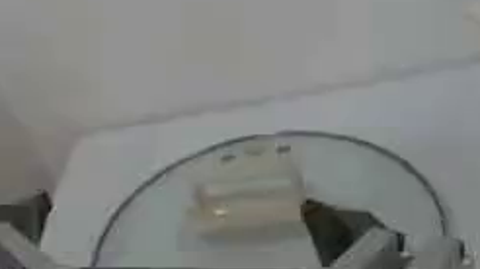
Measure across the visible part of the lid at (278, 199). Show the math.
Real size ≈ 28.1 cm
Edges: (125, 199), (438, 199)
Size in the image = 438 − 125 = 313 px
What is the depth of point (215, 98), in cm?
75.0
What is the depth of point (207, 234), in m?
0.550
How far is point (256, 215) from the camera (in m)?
0.514
